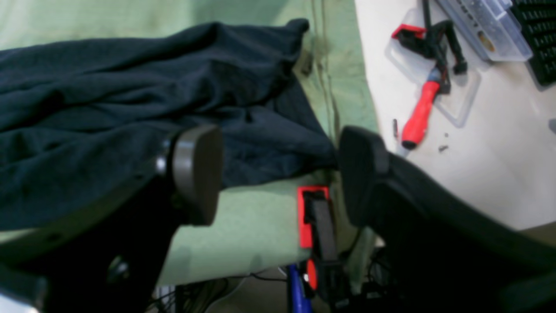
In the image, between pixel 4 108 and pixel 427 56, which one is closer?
pixel 4 108

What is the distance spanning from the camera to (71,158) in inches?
6.93

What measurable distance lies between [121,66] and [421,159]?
302 mm

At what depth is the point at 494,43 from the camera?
0.902ft

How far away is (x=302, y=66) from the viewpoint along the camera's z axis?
0.24 metres

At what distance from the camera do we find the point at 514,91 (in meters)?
0.29

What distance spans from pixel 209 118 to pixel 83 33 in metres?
0.14

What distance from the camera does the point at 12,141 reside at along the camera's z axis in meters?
0.17

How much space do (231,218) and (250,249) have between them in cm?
3.3

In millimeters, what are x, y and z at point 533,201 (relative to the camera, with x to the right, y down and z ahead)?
(305, 53, 279)

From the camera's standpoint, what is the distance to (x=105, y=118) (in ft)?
0.63

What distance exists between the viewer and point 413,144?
0.24 metres

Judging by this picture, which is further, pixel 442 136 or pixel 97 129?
pixel 442 136

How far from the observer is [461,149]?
0.876 feet

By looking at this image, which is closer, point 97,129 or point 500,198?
point 97,129

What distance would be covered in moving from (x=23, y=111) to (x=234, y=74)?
0.16 metres

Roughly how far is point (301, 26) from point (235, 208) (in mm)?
186

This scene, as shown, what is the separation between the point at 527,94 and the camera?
0.29 meters

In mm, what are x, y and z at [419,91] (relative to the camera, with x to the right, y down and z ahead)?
(158, -72, 264)

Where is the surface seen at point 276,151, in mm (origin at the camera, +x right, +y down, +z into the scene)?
(-1, -5, 214)

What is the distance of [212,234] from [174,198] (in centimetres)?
14.4
